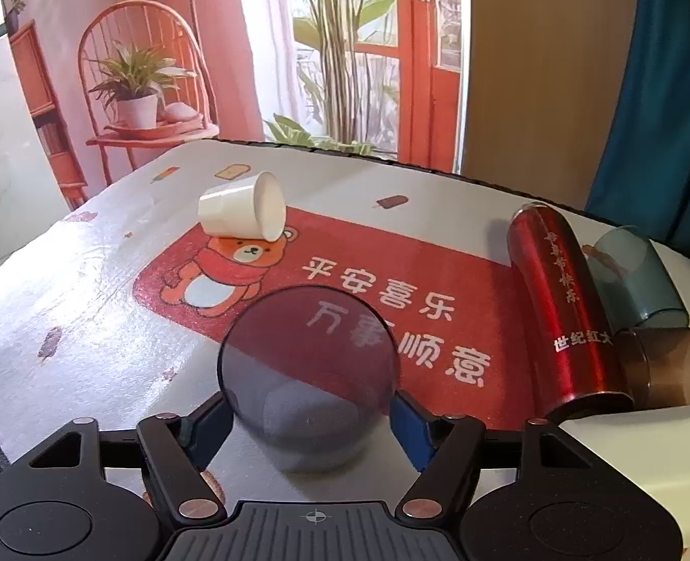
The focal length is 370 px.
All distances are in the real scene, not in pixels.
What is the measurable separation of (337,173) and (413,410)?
393 mm

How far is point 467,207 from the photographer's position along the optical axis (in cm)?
40.0

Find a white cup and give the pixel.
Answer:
(242, 207)

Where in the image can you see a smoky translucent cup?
(311,370)

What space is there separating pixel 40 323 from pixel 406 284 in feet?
1.14

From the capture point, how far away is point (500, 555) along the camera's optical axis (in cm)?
4.1

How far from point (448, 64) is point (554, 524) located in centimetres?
66.3

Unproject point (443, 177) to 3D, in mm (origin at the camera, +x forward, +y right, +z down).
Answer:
(456, 125, -130)

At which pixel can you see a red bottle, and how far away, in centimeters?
(564, 309), 20.8 centimeters

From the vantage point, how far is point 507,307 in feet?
0.93

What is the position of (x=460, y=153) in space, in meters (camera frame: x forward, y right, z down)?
(0.650, 0.213, -0.232)

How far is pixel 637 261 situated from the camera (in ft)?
0.81

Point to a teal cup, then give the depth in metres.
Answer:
[635,273], 0.239 metres

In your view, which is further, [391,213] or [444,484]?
[391,213]

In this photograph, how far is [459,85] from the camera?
57.0 centimetres

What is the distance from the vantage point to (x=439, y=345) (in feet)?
0.85

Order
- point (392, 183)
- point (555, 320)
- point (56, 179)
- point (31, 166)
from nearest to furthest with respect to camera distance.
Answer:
point (555, 320)
point (392, 183)
point (56, 179)
point (31, 166)

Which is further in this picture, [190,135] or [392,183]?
[190,135]

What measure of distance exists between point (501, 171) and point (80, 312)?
62.2 centimetres

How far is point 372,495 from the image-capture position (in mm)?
182

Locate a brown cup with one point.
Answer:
[681, 367]

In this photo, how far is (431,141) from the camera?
65.3 centimetres
